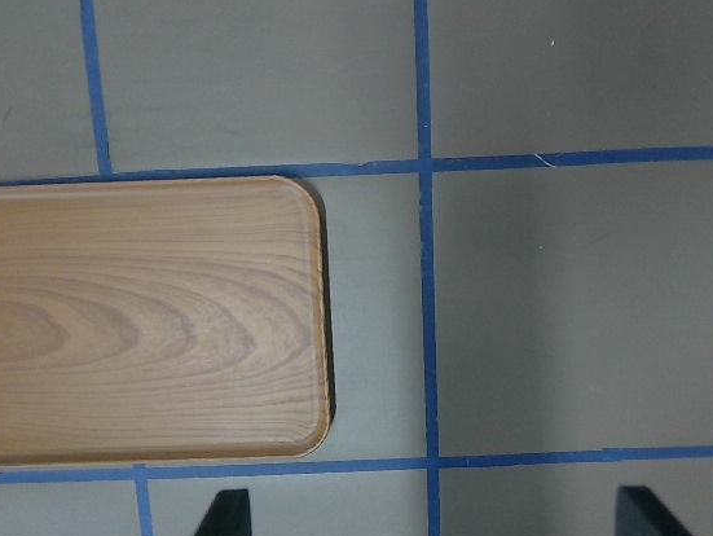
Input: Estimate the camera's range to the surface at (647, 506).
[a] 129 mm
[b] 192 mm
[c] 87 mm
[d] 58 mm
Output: a
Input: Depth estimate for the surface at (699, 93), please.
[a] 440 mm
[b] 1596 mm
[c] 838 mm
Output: a
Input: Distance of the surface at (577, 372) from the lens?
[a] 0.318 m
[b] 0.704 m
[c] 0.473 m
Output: c
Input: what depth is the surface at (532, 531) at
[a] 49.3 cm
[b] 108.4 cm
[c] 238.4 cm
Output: a
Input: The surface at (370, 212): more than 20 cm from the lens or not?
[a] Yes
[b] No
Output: a
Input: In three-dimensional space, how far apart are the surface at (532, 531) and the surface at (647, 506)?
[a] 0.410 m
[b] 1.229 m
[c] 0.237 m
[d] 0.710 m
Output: a
